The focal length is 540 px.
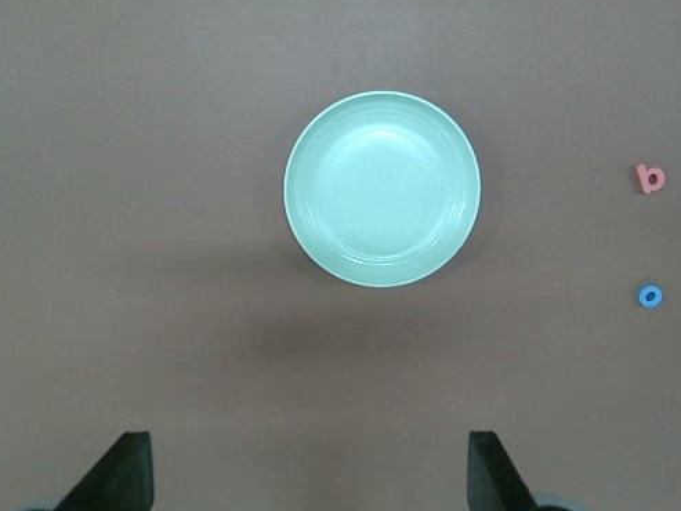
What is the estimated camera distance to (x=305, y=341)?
1.961 ft

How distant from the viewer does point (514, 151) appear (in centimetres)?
55.1

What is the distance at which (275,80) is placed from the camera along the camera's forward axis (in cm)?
53.5

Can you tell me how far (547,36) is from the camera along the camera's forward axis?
0.53 metres

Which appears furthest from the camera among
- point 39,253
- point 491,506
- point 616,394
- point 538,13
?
point 616,394

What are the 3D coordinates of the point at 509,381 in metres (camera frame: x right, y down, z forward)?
(0.192, 0.144, 0.610)

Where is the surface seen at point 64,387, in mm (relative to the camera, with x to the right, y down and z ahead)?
(-313, 149, 610)

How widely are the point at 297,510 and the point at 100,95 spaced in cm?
51.6

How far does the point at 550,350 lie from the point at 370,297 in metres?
0.21

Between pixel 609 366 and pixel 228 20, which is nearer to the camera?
pixel 228 20

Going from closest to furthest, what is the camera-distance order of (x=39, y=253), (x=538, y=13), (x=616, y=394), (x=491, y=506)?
(x=491, y=506) → (x=538, y=13) → (x=39, y=253) → (x=616, y=394)

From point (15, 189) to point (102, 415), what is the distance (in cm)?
26.7

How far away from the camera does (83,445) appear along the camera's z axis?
0.63 meters

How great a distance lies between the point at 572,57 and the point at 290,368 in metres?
0.44

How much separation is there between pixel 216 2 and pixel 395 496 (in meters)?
0.58

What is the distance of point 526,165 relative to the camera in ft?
1.82

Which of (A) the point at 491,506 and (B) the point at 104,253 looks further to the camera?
(B) the point at 104,253

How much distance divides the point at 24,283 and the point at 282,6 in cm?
40.3

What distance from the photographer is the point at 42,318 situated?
591mm

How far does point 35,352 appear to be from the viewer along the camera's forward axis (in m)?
0.60

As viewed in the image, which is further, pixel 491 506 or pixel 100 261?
pixel 100 261

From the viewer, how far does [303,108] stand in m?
0.54

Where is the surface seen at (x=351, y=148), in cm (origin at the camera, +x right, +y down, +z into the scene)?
(1.1, -11.0, 54.5)
